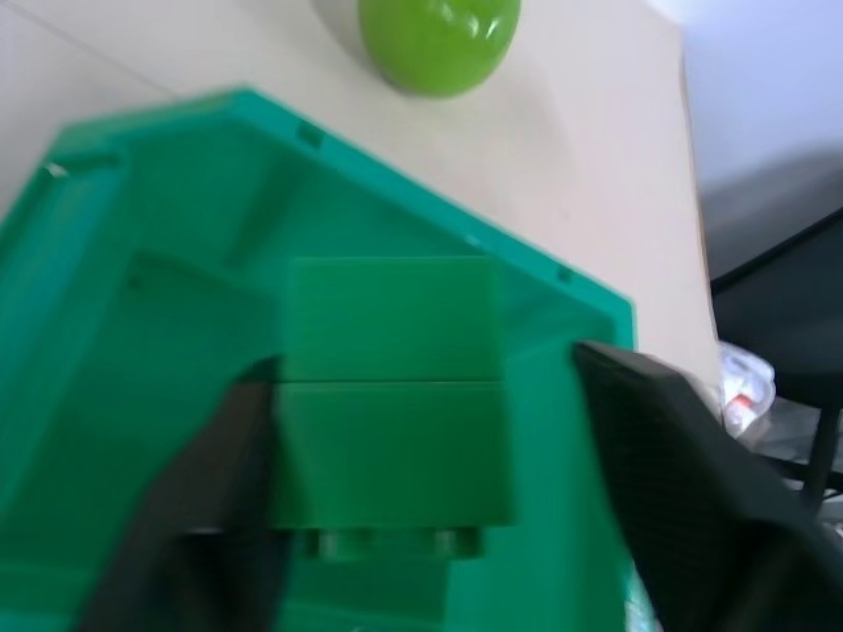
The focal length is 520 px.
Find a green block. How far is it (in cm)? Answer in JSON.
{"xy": [376, 319], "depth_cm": 8.4}
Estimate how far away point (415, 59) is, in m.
0.243
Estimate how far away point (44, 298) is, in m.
0.103
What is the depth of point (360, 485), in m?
0.077
